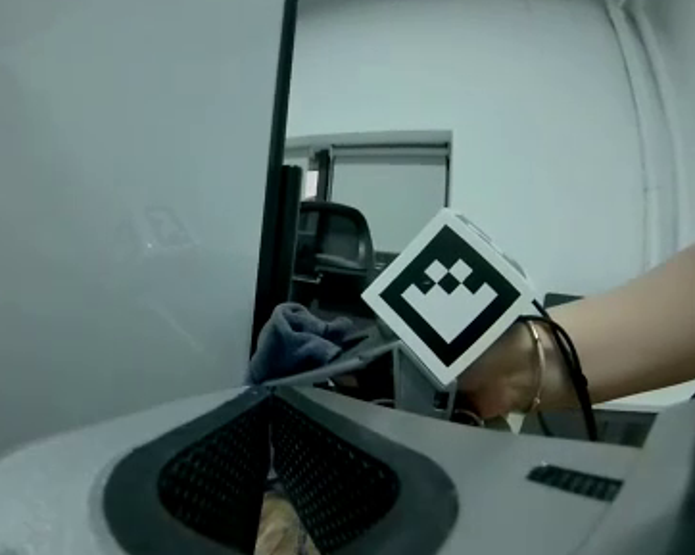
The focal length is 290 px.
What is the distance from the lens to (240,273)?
0.219 m

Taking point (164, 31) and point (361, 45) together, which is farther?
point (361, 45)

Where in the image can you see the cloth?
(300, 338)

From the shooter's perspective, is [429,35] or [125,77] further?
[429,35]

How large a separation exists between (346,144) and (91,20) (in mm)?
1851

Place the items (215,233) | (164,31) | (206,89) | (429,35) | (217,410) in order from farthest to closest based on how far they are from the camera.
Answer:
(429,35) > (215,233) > (206,89) > (164,31) > (217,410)

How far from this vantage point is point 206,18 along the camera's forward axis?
5.01 inches

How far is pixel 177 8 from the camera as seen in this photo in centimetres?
10.5

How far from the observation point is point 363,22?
4.951ft

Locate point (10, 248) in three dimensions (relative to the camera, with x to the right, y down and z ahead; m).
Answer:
(-0.125, -0.008, 0.062)

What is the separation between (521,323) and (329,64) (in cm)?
198.7

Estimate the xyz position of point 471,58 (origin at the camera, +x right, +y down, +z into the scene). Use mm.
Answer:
(798, -1230, 1441)

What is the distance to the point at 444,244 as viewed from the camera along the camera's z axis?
15.3 centimetres

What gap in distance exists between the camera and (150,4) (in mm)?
88

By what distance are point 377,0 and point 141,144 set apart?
222.8cm

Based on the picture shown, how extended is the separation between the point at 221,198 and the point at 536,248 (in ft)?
5.757

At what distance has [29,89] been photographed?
5.2cm

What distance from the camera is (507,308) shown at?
0.146 metres
